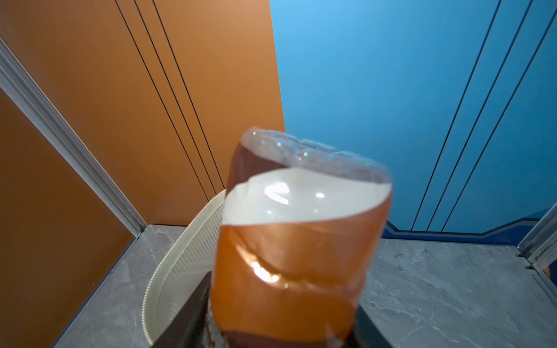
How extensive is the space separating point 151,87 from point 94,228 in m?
0.50

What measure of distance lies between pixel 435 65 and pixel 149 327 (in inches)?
20.62

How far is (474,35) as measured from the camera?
0.29 meters

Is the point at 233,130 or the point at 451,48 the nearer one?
the point at 451,48

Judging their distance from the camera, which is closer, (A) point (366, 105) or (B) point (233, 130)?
(A) point (366, 105)

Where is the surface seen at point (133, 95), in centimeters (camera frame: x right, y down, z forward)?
(-32.1, -16.0, 45.2)

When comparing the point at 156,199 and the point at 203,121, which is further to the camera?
the point at 156,199

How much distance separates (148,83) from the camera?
16.87 inches

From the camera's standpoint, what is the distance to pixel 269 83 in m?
0.38

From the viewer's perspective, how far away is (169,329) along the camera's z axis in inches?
2.42

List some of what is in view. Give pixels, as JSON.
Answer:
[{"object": "orange-and-white label", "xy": [298, 241]}]

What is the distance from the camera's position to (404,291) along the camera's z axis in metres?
0.45

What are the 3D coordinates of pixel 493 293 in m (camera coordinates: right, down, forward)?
(0.483, 0.254, 0.427)

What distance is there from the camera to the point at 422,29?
29.7 cm

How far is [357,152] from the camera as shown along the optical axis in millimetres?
437

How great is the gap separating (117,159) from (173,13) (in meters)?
0.45

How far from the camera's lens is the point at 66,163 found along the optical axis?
0.56 metres

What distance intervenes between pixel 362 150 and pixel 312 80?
0.607 feet
